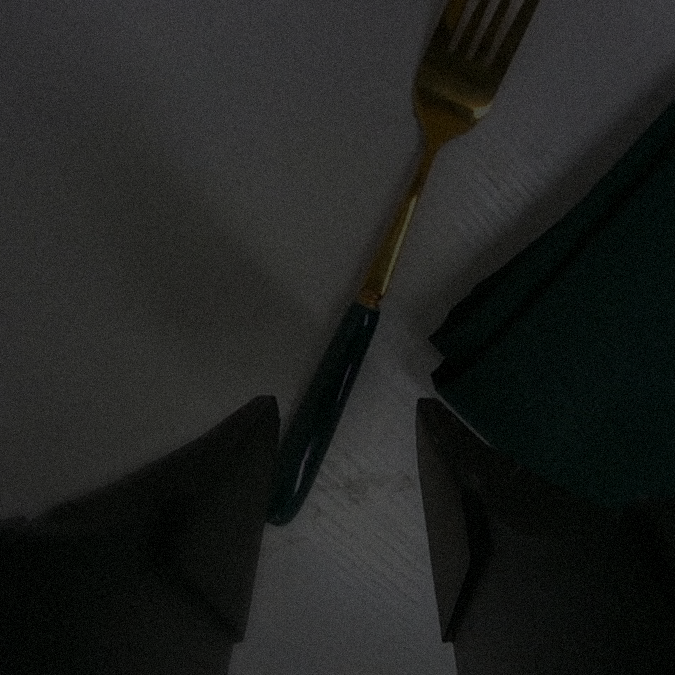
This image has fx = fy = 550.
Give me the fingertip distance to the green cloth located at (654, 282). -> Approx. 9.9 centimetres.
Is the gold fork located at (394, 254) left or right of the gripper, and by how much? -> Right 1.1 centimetres.
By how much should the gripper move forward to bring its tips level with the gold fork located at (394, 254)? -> Approx. 4.2 centimetres.
